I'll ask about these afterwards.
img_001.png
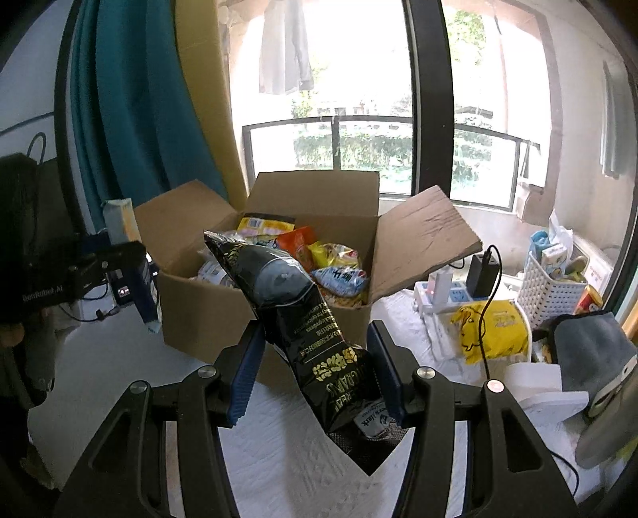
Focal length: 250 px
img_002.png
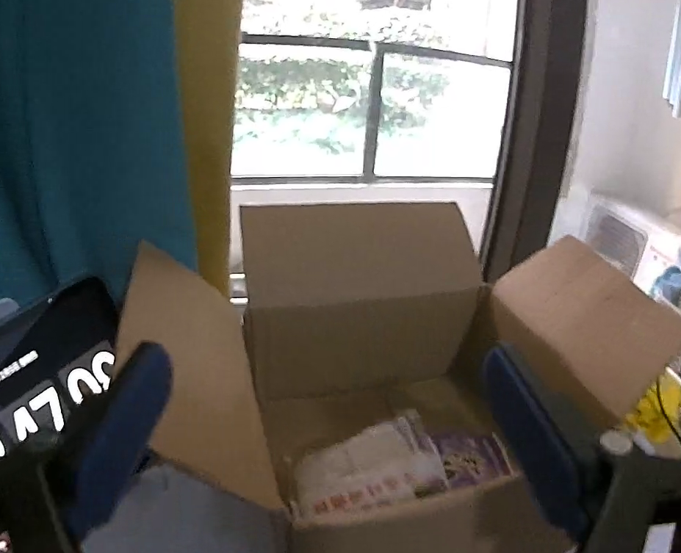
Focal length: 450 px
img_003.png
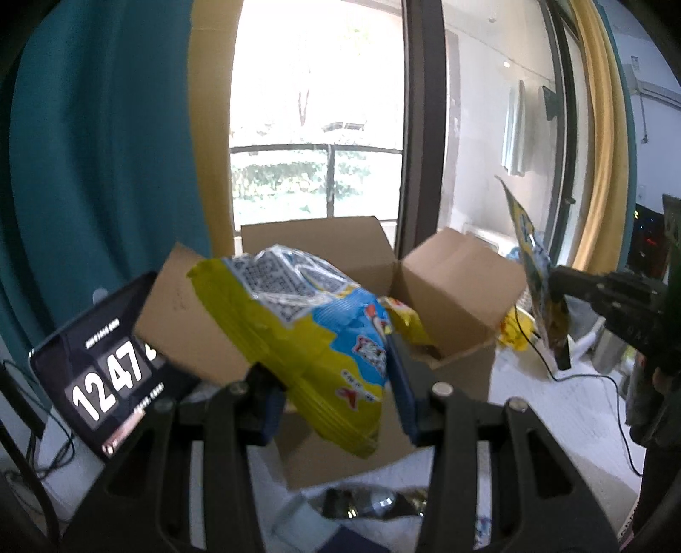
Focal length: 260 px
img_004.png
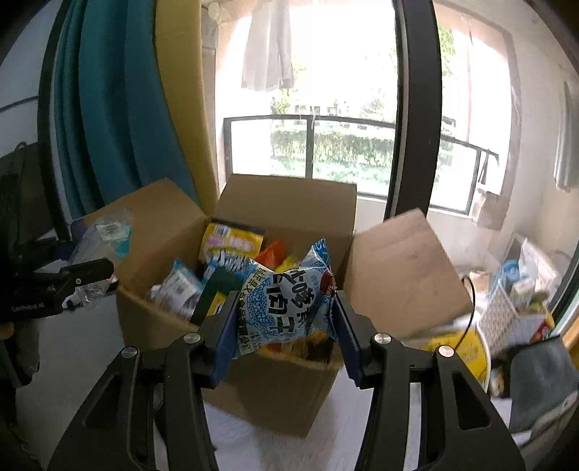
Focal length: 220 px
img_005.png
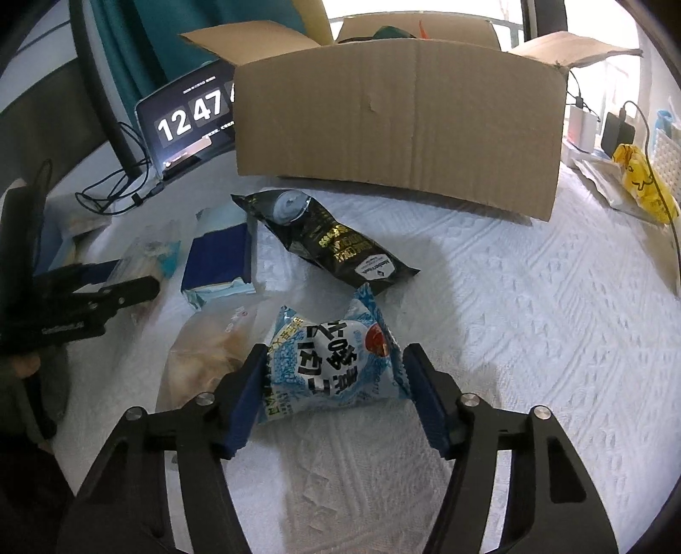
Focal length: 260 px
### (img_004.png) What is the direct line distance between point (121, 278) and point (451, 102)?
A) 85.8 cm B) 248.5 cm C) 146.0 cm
B)

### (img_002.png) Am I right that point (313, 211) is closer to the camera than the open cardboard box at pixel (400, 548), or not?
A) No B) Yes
A)

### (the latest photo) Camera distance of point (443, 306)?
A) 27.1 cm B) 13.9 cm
B)

